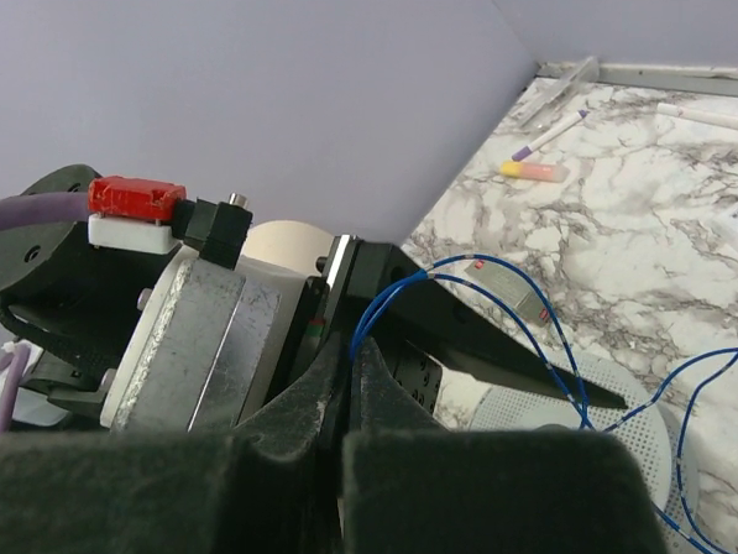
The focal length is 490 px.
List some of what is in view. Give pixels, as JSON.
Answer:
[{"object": "cable", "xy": [475, 256]}]

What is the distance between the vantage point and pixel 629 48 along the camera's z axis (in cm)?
68.1

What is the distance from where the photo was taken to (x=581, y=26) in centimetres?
71.6

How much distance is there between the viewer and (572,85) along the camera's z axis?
0.759 meters

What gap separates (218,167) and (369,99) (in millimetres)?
274

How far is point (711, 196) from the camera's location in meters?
0.513

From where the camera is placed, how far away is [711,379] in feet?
1.402

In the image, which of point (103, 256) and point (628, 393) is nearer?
point (103, 256)

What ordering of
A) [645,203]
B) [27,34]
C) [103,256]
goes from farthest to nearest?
[27,34]
[645,203]
[103,256]

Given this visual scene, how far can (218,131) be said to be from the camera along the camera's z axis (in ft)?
2.479

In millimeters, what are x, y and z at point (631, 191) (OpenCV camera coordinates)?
(324, -106, 590)

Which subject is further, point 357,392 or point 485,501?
point 357,392

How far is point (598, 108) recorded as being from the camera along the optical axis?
2.307 ft

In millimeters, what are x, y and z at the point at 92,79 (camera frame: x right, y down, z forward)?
(-382, -272, 672)

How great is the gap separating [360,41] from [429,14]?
0.128 m

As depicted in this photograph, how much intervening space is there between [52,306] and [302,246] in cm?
56.9

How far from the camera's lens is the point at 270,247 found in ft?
2.344

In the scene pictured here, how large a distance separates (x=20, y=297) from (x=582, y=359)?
17.40 inches
